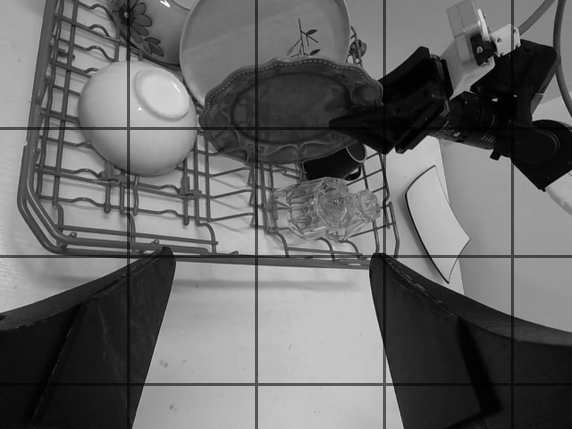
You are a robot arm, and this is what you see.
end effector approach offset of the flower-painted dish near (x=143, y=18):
0.335m
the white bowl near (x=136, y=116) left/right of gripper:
left
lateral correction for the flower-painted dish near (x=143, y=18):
0.157m to the left
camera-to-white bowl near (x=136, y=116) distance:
0.317m
